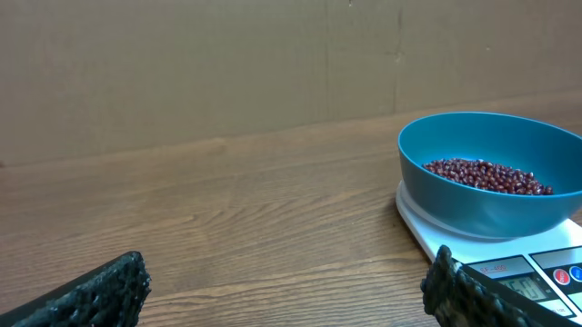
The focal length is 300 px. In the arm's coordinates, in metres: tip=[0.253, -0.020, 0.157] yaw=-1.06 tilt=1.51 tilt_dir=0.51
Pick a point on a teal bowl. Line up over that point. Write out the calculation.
Teal bowl: at (518, 142)
Going straight down, the gripper lands: below the picture
Gap right in the picture ≈ 0.248 m
Gap up in the picture ≈ 0.230 m
Picture right, in the arm's axes = (cos(yaw), sin(yaw)) = (cos(-1.06), sin(-1.06)) = (0.489, -0.872)
Picture up, in the arm's axes = (-sin(yaw), cos(yaw)) = (0.872, 0.489)
Move = gap right × picture right + gap up × picture up = 0.248 × (0.489, -0.872) + 0.230 × (0.872, 0.489) = (0.322, -0.104) m
Goal = tip + move = (0.253, -0.020) + (0.322, -0.104) = (0.575, -0.124) m
Distance to move = √(0.322² + (-0.104)²) = 0.338 m
Lined up before the move (within 0.02 m)? 0.338 ≥ 0.02, so no
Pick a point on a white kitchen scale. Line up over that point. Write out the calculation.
White kitchen scale: at (534, 262)
Going straight down, the gripper lands: below the picture
Gap right in the picture ≈ 0.205 m
Gap up in the picture ≈ 0.117 m
Picture right, in the arm's axes = (cos(yaw), sin(yaw)) = (cos(-1.06), sin(-1.06)) = (0.489, -0.872)
Picture up, in the arm's axes = (-sin(yaw), cos(yaw)) = (0.872, 0.489)
Move = gap right × picture right + gap up × picture up = 0.205 × (0.489, -0.872) + 0.117 × (0.872, 0.489) = (0.202, -0.122) m
Goal = tip + move = (0.253, -0.020) + (0.202, -0.122) = (0.455, -0.142) m
Distance to move = √(0.202² + (-0.122)²) = 0.236 m
Lined up before the move (within 0.02 m)? 0.236 ≥ 0.02, so no
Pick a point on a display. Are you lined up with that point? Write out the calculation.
Display: at (522, 284)
Going straight down, the gripper lands: below the picture
Gap right in the picture ≈ 0.183 m
Gap up in the picture ≈ 0.098 m
Picture right, in the arm's axes = (cos(yaw), sin(yaw)) = (cos(-1.06), sin(-1.06)) = (0.489, -0.872)
Picture up, in the arm's axes = (-sin(yaw), cos(yaw)) = (0.872, 0.489)
Move = gap right × picture right + gap up × picture up = 0.183 × (0.489, -0.872) + 0.098 × (0.872, 0.489) = (0.175, -0.112) m
Goal = tip + move = (0.253, -0.020) + (0.175, -0.112) = (0.428, -0.132) m
Distance to move = √(0.175² + (-0.112)²) = 0.208 m
Lined up (within 0.02 m)? 0.208 ≥ 0.02, so no
